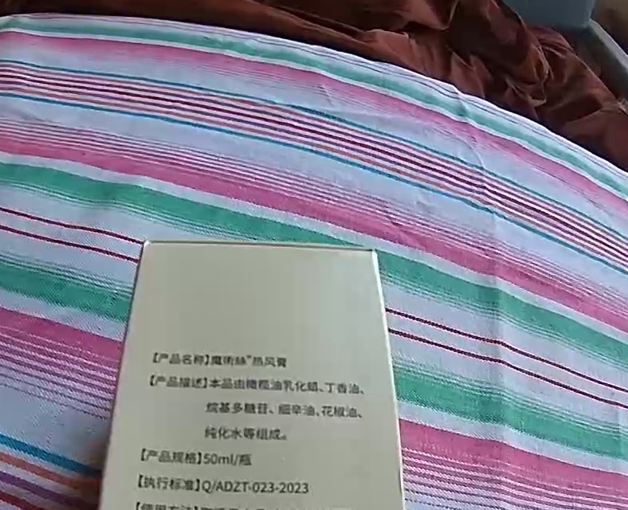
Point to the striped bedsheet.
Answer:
(563,360)

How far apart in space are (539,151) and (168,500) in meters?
0.28

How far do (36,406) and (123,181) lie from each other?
93mm

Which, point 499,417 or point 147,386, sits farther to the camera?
point 499,417

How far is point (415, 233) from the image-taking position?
0.639 ft

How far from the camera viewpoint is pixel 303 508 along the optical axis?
7.0 centimetres

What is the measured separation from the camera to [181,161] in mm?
189

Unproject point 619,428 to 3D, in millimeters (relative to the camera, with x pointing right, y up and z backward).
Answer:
(125, -60, -160)

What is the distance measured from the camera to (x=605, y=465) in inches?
5.80

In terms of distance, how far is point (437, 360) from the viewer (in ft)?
0.52

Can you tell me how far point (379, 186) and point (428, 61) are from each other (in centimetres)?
23.9

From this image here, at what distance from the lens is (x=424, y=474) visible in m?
0.13

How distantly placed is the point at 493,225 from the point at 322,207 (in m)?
0.08

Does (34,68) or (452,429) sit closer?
(452,429)

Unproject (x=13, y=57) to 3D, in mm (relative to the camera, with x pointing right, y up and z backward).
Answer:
(-160, 122, -225)

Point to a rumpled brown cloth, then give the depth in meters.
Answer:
(323, 9), 0.392 meters

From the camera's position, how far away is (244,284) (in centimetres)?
9.5

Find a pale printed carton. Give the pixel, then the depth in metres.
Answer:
(252, 488), 0.071 metres

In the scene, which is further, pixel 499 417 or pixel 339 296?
pixel 499 417

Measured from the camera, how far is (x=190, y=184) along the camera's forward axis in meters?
0.18
